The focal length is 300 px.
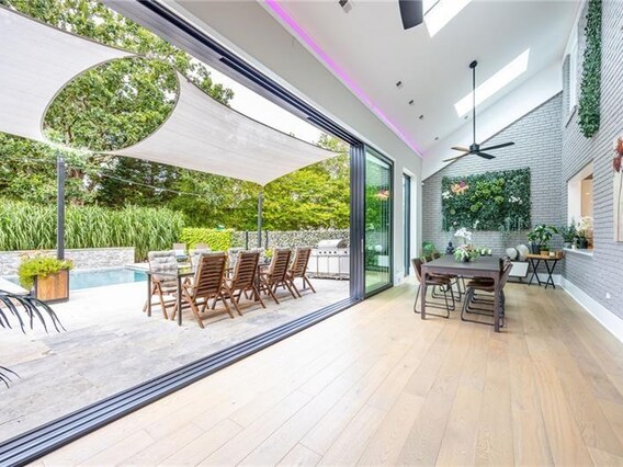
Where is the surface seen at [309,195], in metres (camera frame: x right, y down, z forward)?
(-0.05, -1.54, 12.35)

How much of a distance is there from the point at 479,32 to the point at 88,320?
6.79 meters

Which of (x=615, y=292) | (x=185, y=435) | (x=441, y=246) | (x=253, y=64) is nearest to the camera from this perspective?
(x=185, y=435)

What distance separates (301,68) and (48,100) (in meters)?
2.73

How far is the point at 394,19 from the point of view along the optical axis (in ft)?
11.7

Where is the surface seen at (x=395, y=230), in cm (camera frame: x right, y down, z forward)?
(186, -6, 666)

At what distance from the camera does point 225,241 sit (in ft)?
35.7

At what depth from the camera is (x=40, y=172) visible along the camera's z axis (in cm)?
905

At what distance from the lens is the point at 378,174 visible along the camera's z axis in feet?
19.8

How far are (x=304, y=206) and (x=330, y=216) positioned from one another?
3.75 ft

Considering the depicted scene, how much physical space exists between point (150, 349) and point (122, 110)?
28.7ft

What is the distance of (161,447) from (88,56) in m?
3.21

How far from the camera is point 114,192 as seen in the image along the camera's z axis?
11.1m

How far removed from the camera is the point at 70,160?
9433mm

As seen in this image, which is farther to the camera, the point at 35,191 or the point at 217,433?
the point at 35,191

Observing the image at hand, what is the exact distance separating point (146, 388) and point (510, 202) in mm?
8241

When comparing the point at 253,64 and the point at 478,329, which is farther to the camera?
the point at 478,329

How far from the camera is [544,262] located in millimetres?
6982

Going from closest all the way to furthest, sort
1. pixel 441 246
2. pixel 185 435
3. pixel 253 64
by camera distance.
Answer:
1. pixel 185 435
2. pixel 253 64
3. pixel 441 246

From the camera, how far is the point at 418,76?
4.94 meters

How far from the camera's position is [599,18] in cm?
403

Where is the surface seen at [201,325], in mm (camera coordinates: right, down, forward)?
(-1352, 1127, 3765)

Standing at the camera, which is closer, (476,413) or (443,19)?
(476,413)
